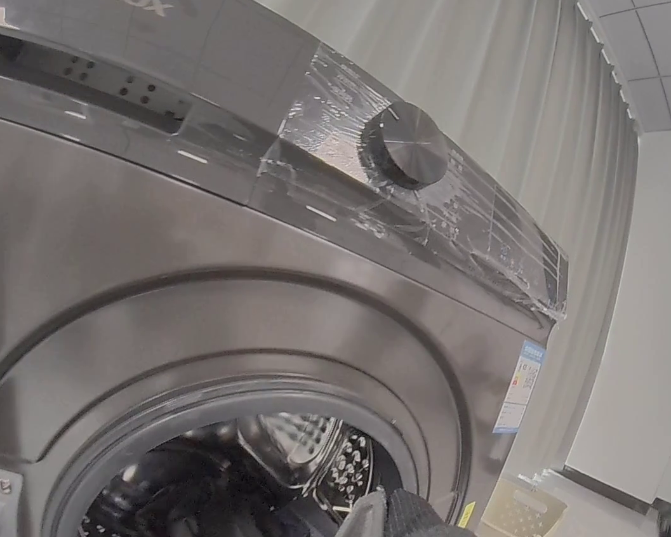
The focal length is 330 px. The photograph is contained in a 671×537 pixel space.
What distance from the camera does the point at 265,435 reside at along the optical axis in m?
0.49

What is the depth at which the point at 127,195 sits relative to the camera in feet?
0.49

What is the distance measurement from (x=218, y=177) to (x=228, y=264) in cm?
4.5

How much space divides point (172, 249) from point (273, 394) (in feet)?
0.33

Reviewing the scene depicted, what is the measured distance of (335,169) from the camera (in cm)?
19.0

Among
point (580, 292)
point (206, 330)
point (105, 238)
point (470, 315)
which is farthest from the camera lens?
point (580, 292)

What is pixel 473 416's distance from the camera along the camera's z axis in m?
0.28

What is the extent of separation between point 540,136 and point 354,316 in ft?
4.55

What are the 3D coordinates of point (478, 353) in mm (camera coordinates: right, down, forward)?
(130, 76, 273)

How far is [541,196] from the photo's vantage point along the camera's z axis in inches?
47.14

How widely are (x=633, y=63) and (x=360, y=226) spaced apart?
281.8cm

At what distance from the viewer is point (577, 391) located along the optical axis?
1694 mm

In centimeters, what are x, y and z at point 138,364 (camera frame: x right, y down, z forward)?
(-10.8, 4.8, 16.2)

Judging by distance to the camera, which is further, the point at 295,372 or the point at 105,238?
the point at 295,372

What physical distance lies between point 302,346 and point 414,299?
0.09 metres

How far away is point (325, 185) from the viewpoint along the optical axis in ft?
0.63

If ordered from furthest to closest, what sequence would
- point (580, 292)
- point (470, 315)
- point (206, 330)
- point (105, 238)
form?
point (580, 292)
point (470, 315)
point (206, 330)
point (105, 238)

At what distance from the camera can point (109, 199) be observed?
0.479 ft

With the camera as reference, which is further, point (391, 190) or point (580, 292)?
point (580, 292)

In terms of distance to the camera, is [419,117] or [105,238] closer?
[105,238]

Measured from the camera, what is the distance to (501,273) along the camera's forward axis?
26.6 cm

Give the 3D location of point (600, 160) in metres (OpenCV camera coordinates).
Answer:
(1.530, -0.708, 1.560)

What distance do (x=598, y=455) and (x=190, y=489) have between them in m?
2.55
